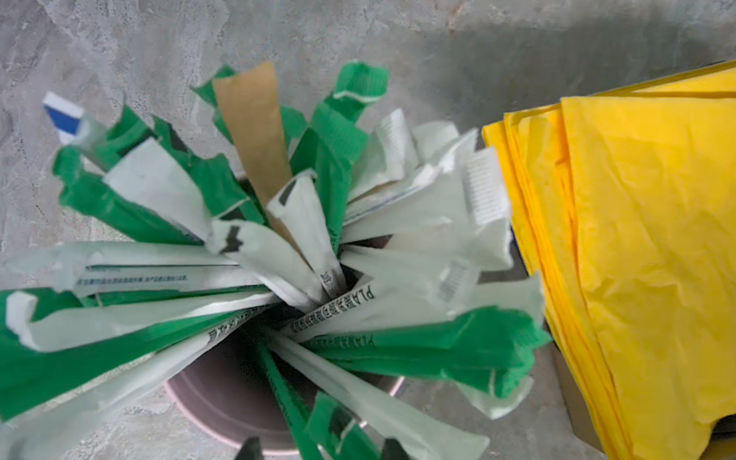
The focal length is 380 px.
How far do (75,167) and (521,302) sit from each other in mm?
108

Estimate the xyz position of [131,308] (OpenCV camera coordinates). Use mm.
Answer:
(-71, 22, 106)

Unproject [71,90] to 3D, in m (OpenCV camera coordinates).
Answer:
(-0.239, -0.105, 0.281)

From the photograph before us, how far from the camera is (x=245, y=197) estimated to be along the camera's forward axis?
10.0 cm

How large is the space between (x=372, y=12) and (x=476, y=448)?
31.9 cm

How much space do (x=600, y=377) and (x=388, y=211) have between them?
0.179 meters

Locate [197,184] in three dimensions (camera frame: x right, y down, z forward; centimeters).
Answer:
(-4.7, -1.2, 9.9)

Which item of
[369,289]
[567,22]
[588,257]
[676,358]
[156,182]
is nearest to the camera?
[156,182]

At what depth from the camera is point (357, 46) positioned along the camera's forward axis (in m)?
0.323

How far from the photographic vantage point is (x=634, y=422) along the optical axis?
0.727 ft

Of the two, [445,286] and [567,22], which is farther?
[567,22]

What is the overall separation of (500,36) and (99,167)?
341 millimetres

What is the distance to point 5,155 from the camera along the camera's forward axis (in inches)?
10.55

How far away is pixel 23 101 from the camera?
27.4 centimetres

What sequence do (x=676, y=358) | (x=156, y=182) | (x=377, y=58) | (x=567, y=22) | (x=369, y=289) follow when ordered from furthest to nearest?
1. (x=567, y=22)
2. (x=377, y=58)
3. (x=676, y=358)
4. (x=369, y=289)
5. (x=156, y=182)

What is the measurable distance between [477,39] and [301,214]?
0.986 ft

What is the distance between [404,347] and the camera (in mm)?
110

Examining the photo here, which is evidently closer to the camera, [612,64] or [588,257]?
[588,257]

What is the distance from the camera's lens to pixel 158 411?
26.9 centimetres

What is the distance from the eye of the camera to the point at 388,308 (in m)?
0.113

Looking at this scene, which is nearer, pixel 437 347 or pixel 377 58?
pixel 437 347

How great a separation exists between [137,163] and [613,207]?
0.258m

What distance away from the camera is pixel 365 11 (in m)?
0.327
